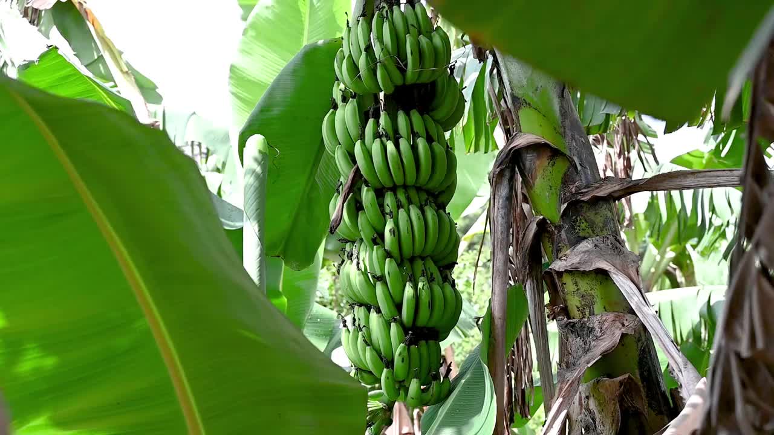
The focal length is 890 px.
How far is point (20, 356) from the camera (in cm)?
177.8
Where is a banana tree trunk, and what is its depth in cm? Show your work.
Pixel: (563, 234)
Endpoints: (523, 64), (632, 432)
Apparent size = √((632 − 523)² + (432 − 64)²) = 384 px
Real size ≈ 103.6 cm
Distance = focal length × real size / apparent size = 890 × 103.6 / 384 = 240.1 cm
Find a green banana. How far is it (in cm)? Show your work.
Pixel: (400, 30)
Endpoints: (397, 5), (401, 59)
Apparent size = √((401 − 397)² + (59 − 5)²) = 54 px
Real size ≈ 15.9 cm
Distance = focal length × real size / apparent size = 890 × 15.9 / 54 = 262.1 cm
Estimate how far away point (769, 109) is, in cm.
127.6
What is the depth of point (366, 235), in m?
2.50
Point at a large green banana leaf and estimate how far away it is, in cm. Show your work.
Pixel: (297, 153)
Endpoints: (291, 266), (306, 45)
Apparent size = √((306 − 291)² + (266 − 45)²) = 222 px
Real size ≈ 72.1 cm
Distance = focal length × real size / apparent size = 890 × 72.1 / 222 = 289.0 cm
